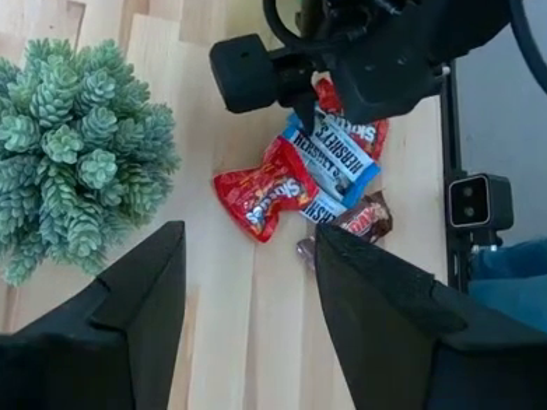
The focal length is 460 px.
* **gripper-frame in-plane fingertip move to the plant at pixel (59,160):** 3.6 inches to the left, 1.0 inches down
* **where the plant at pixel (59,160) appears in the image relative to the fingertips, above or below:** Above
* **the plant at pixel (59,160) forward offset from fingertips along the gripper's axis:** 5.1 inches
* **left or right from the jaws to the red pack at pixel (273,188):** Right
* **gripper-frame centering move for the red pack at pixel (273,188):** 1.6 inches to the right, 3.7 inches down
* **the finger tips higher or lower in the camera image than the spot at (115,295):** Higher
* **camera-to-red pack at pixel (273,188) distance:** 14.9 inches
